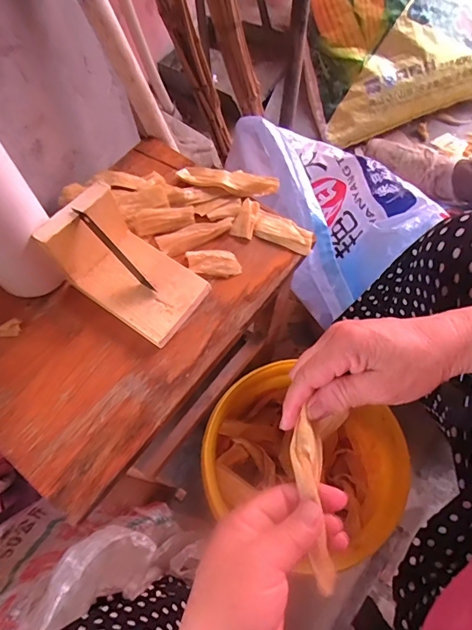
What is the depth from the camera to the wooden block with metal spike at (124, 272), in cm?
37.3
